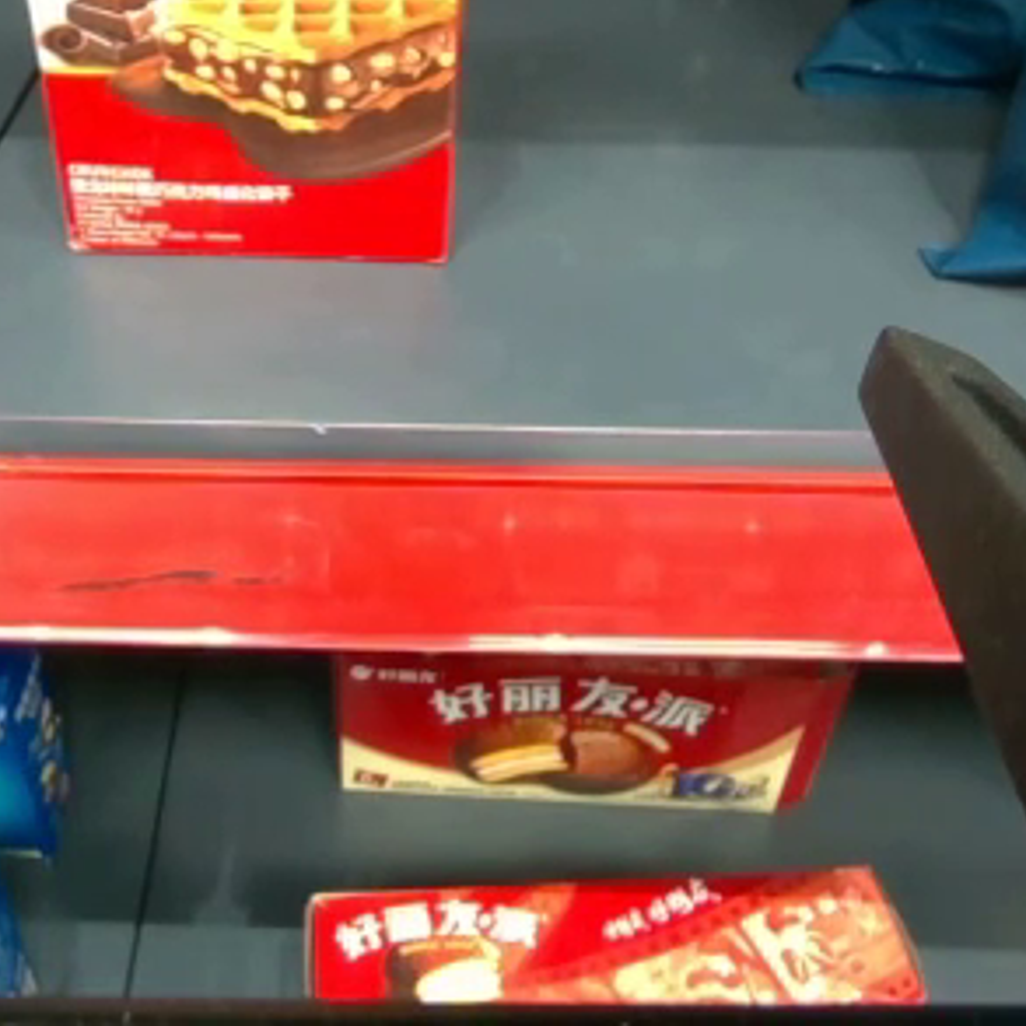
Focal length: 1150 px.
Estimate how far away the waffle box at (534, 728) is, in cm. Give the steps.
Physical size ~ 26.4 cm
Opposite edges: (342, 722), (829, 739)
Apparent size = sqrt((829 - 342)**2 + (739 - 722)**2) = 487 px
Depth = focal length * physical size / apparent size = 1150 * 26.4 / 487 = 62.3 cm
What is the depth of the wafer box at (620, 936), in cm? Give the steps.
Physical size ~ 26.1 cm
Opposite edges: (309, 936), (905, 936)
Apparent size = 905 - 309 = 596 px
Depth = focal length * physical size / apparent size = 1150 * 26.1 / 596 = 50.4 cm
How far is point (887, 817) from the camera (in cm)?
64.4
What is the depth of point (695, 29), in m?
0.444
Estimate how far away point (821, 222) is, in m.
0.324
